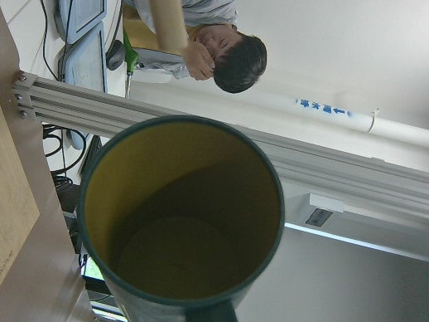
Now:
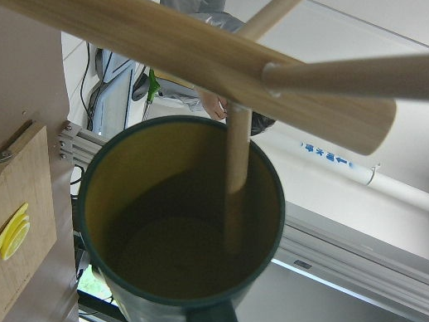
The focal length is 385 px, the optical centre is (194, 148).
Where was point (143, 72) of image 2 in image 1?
[116, 38]
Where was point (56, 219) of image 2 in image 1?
[35, 191]
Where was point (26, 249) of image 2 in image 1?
[1, 222]
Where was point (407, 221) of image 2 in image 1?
[413, 163]
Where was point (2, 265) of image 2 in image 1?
out of view
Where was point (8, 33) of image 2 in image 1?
out of view
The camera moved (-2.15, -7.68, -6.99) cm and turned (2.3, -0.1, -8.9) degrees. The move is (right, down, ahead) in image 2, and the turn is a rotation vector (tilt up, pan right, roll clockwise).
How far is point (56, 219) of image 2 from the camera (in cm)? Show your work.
Match in image 1: (35, 191)
Lens distortion: small
With the camera's turn undone = (35, 191) rotated by (-2.3, 0.1, 8.9) degrees = (29, 181)
Parallax in y = 181 - 219 = -38 px
Pixels from centre = 181 - 148 = 33 px
Depth = (focal length * move down - pixels from centre * move ahead) / parallax = (385 * (-7.68) - 33 * (-6.99)) / (-38) = (-2956.8 - (-230.67)) / (-38) = -2726.13 / (-38) = 71.7 cm
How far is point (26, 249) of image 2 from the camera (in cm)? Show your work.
Match in image 1: (1, 222)
Lens distortion: small
With the camera's turn undone = (1, 222) rotated by (-2.3, 0.1, 8.9) degrees = (-10, 207)
Parallax in y = 207 - 249 = -42 px
Pixels from centre = 207 - 148 = 59 px
Depth = (focal length * move down - pixels from centre * move ahead) / parallax = (385 * (-7.68) - 59 * (-6.99)) / (-42) = (-2956.8 - (-412.41)) / (-42) = -2544.39 / (-42) = 60.6 cm
